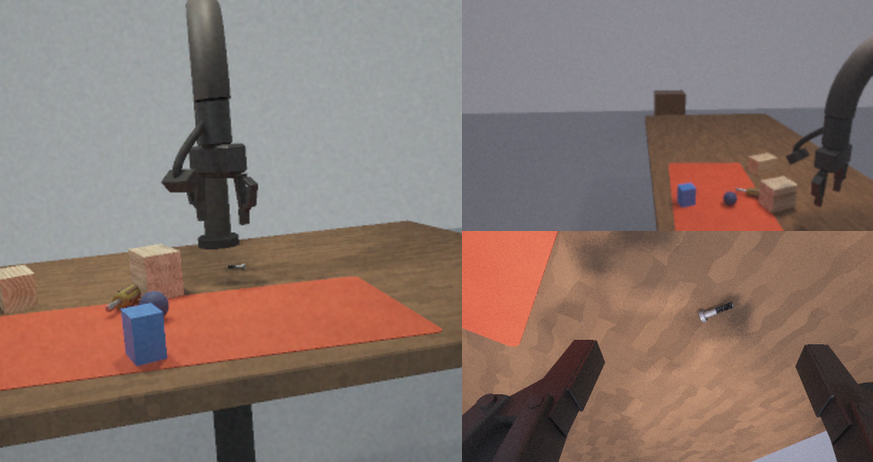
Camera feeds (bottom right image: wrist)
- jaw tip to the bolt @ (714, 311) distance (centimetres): 9.2
